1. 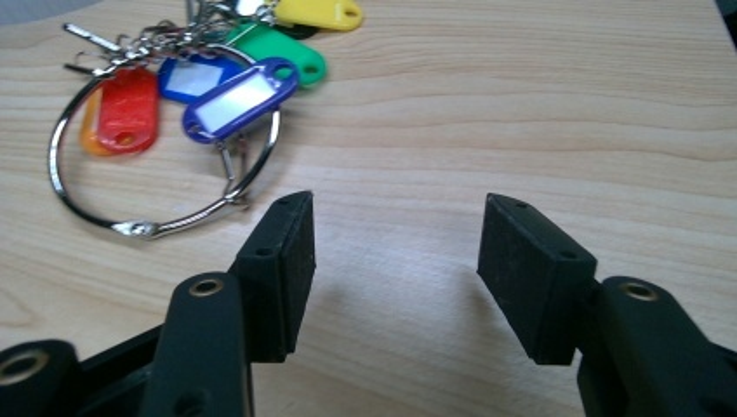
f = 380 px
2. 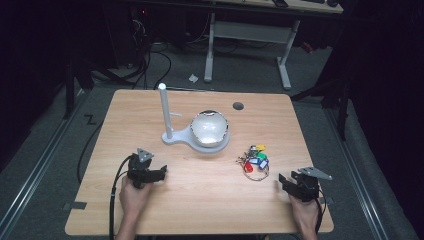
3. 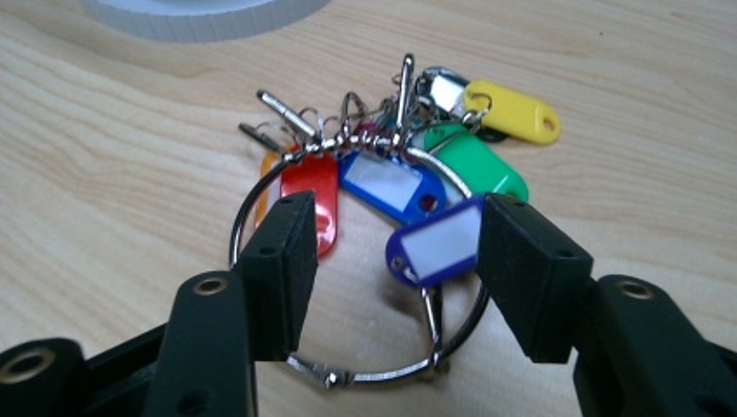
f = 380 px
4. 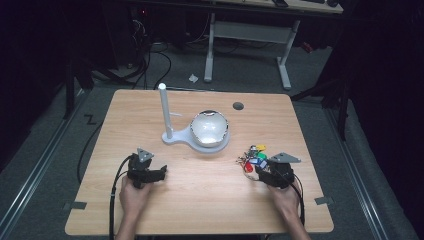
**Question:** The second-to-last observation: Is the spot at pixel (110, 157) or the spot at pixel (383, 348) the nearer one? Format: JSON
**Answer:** {"answer": "spot at pixel (383, 348)"}

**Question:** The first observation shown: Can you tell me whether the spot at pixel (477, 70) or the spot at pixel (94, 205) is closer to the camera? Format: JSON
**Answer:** {"answer": "spot at pixel (94, 205)"}

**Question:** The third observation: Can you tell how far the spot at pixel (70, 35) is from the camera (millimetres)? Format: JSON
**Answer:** {"answer_mm": 195}

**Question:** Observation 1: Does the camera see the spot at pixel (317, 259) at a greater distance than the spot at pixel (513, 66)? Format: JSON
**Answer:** {"answer": false}

